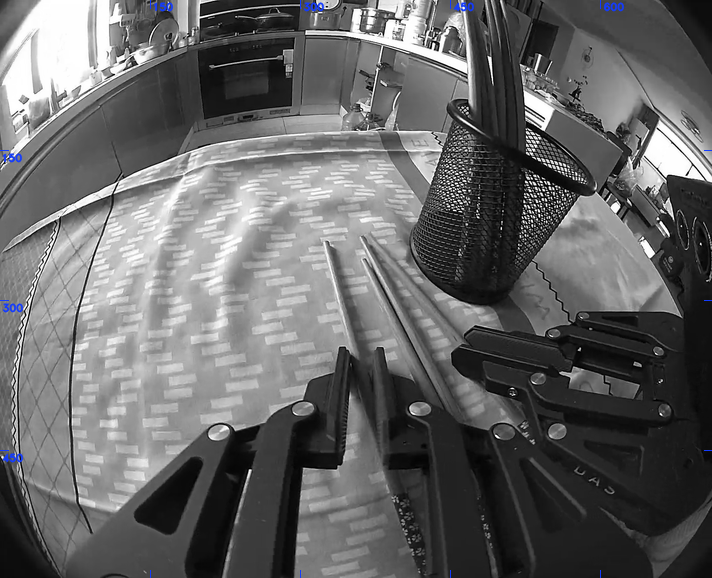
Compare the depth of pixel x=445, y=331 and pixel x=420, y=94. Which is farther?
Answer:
Pixel x=420, y=94
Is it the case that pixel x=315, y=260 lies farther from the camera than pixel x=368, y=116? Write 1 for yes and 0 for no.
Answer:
0
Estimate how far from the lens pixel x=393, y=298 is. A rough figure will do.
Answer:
15 cm
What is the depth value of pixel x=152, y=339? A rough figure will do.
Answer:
12 cm
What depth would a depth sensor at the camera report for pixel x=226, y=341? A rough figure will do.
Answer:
12 cm
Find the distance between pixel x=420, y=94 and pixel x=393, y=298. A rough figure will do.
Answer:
120 cm
